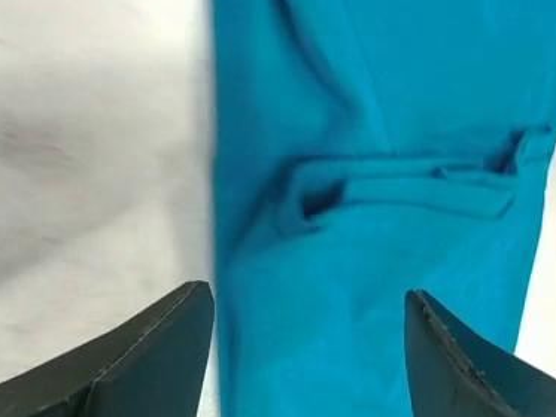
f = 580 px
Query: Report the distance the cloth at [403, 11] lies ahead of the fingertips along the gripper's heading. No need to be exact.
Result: 0.12 m
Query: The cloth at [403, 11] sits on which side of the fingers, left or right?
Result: right
